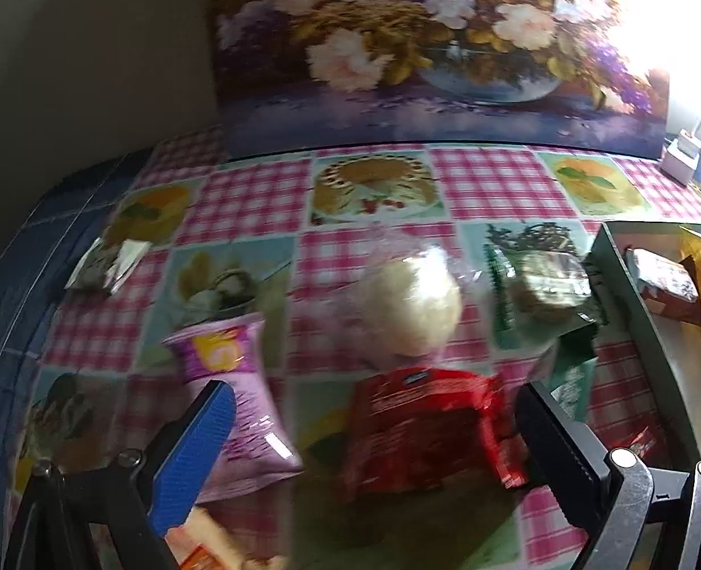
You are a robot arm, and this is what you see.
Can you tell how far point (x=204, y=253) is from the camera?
280 mm

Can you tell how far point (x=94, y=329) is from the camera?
241 mm

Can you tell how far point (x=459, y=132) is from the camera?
352 mm

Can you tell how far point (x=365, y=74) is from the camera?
322 mm

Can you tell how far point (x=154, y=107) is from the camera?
430 mm

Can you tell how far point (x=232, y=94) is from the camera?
336 mm

